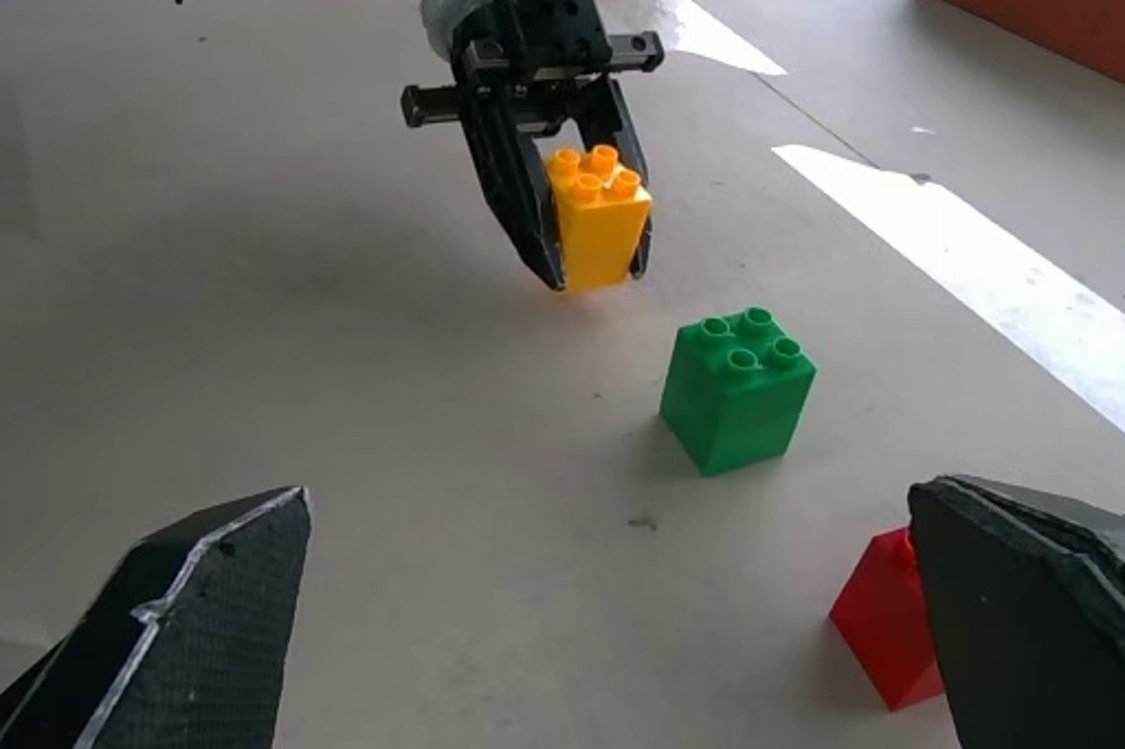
[request] How wide is the green cube near (739, 372) from the gripper's point of view?
A) 7.3 cm B) 16.8 cm C) 4.8 cm D) 11.0 cm
[reply] C)
[request] How far does the camera sit from the green cube near (739, 372)?
A) 24.0 cm B) 11.1 cm C) 5.1 cm
[reply] A)
[request] Compute the norm of the vector from the red cube near (882, 611) to the green cube near (739, 372).
A) 2.4 cm B) 4.2 cm C) 7.2 cm
[reply] C)
[request] Please tell me the depth of the red cube near (882, 611) as seen from the camera.
A) 3.4 cm B) 6.3 cm C) 11.5 cm D) 21.0 cm
[reply] D)
